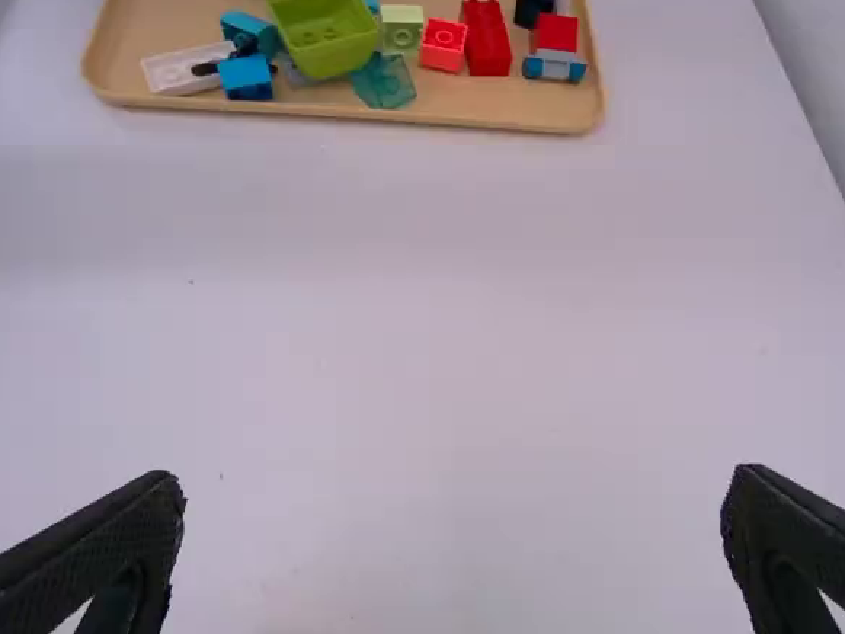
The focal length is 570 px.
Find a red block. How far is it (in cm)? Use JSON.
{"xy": [489, 55], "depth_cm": 43.1}
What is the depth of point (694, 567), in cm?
30.0
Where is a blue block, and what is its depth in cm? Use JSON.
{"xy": [243, 74], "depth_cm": 37.6}
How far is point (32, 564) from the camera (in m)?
0.064
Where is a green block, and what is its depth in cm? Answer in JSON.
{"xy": [402, 22], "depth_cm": 41.7}
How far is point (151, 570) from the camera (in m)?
0.086
